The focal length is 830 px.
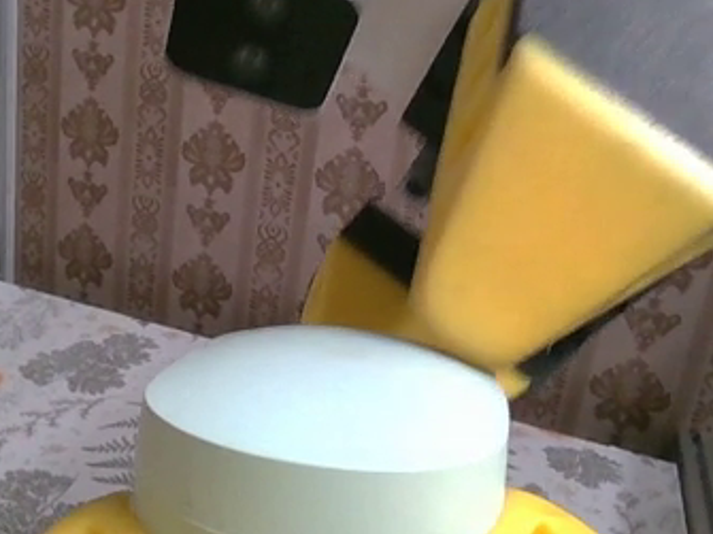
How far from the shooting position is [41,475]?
55.3 cm

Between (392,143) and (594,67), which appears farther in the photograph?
(392,143)

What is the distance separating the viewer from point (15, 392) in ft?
2.11

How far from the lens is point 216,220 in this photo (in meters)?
0.82

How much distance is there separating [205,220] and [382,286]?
2.141 feet

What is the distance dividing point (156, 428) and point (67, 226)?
856 mm

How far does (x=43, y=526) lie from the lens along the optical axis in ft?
1.66

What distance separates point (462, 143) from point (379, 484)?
57mm

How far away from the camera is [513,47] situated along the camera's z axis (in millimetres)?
104

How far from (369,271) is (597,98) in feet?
0.34

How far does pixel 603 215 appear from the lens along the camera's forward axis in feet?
0.33

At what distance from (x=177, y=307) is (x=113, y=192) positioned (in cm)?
13.7

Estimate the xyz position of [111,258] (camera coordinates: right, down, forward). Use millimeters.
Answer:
(-263, -9, 874)

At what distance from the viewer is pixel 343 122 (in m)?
0.76

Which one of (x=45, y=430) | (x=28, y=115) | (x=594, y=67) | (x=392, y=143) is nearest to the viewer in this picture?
(x=594, y=67)

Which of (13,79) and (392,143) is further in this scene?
(13,79)

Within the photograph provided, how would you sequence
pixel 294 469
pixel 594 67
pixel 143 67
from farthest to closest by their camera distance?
pixel 143 67
pixel 594 67
pixel 294 469

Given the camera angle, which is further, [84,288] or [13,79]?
[84,288]

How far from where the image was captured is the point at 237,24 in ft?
0.61

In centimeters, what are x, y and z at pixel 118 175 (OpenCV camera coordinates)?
(-24.7, -9.5, 84.1)

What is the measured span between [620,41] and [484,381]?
0.157 ft

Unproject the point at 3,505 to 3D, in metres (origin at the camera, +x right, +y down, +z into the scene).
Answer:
(-0.226, 0.153, 0.519)

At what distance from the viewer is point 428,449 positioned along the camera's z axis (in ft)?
0.25
